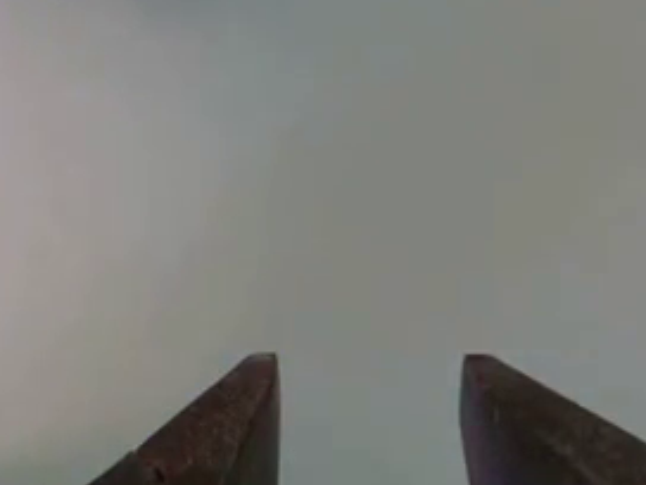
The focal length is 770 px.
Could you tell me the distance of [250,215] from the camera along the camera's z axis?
0.266m

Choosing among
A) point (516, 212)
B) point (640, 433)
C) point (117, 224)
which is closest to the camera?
point (640, 433)

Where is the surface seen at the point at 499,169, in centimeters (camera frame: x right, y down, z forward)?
(5.7, -2.3, 25.1)

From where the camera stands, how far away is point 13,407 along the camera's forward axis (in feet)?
0.866

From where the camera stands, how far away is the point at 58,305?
27.3 cm

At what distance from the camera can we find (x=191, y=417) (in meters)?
0.083

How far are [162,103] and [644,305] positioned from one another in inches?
7.13

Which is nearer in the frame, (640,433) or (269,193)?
(640,433)

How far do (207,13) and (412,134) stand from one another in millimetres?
98

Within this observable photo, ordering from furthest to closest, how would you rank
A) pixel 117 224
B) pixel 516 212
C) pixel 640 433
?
pixel 117 224 → pixel 516 212 → pixel 640 433

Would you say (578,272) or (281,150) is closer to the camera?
(578,272)

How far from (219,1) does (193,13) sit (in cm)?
1.1

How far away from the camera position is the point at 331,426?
0.238 metres

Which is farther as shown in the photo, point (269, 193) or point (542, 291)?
point (269, 193)

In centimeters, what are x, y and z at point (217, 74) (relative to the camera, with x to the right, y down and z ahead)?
(-4.0, -6.3, 28.8)

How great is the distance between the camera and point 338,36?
0.280 meters

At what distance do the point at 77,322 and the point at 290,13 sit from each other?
5.41 inches

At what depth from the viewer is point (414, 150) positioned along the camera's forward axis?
26.0cm

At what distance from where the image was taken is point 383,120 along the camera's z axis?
0.266 meters

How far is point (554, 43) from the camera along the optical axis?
26.1 cm

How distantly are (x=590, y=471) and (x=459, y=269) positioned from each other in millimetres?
175

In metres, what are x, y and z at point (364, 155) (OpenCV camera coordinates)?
(0.014, -0.030, 0.264)

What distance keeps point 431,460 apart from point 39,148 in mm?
187
